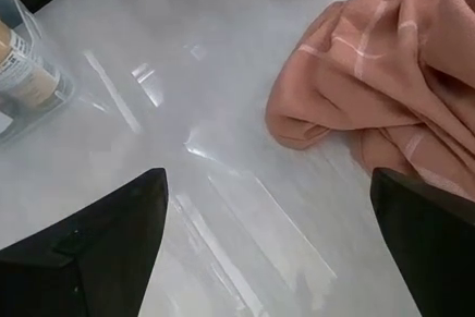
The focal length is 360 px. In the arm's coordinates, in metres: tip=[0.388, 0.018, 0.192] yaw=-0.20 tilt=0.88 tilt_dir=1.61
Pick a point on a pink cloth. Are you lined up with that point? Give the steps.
Pink cloth: at (451, 68)
Where the gripper would land if lowered vertically: (325, 259)
Error right in the image ~ 0.097 m
Error up in the image ~ 0.100 m
Image right, in the arm's axes = (cos(yaw), sin(yaw)) = (cos(-0.20), sin(-0.20)) = (0.980, -0.199)
Image up, in the arm's axes = (-sin(yaw), cos(yaw)) = (0.199, 0.980)
Move = error right * image right + error up * image up = 0.097 * (0.980, -0.199) + 0.100 * (0.199, 0.980) = (0.115, 0.079) m
Goal = tip + move = (0.388, 0.018) + (0.115, 0.079) = (0.503, 0.097) m
Length of the move = sqrt(0.115**2 + 0.079**2) = 0.140 m
Lined up (within 0.02 m)? 0.140 >= 0.02, so no
